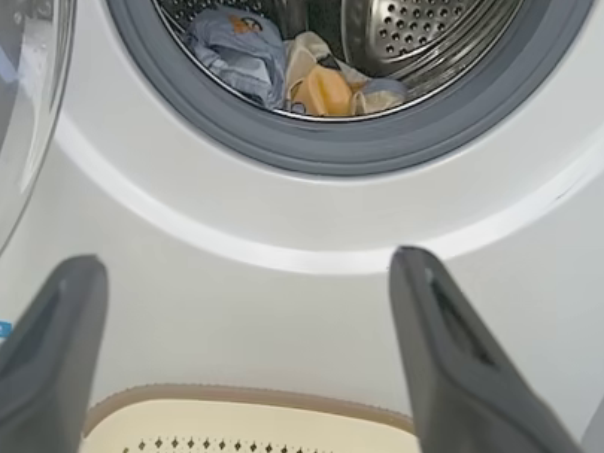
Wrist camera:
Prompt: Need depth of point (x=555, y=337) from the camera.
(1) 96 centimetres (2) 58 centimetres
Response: (2)

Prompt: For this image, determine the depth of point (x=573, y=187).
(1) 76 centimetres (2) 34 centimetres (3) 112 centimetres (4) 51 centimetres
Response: (4)

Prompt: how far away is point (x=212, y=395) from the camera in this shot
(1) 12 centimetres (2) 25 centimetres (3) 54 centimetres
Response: (3)

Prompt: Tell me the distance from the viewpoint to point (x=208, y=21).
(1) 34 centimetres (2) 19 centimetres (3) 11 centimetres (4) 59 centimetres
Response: (4)

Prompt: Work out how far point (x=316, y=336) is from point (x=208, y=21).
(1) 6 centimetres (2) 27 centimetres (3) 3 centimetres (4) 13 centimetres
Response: (2)

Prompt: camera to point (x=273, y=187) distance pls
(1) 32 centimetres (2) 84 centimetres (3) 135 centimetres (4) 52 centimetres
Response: (4)

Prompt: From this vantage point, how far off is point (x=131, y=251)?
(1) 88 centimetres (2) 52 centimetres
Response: (2)

